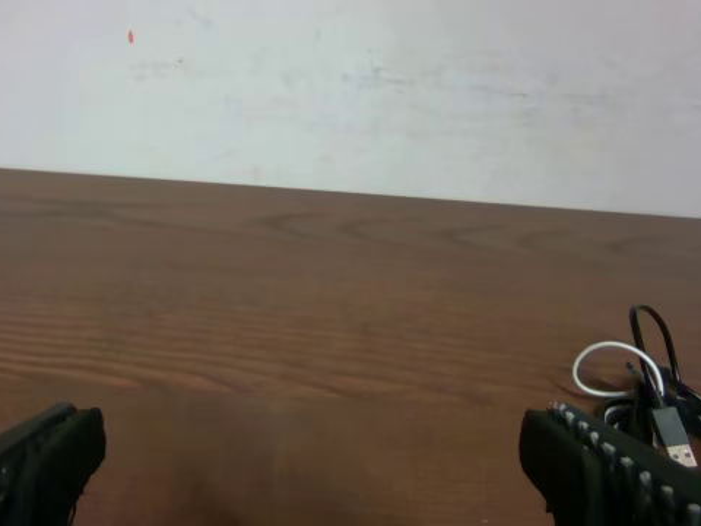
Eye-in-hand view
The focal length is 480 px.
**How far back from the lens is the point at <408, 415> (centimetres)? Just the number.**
31.5

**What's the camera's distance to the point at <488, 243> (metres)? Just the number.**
0.541

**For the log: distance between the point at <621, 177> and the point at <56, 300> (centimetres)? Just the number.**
66.0

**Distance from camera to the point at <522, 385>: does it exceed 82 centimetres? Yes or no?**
no

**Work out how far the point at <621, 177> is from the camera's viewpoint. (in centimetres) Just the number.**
63.3

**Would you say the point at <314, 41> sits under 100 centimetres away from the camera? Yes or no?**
yes

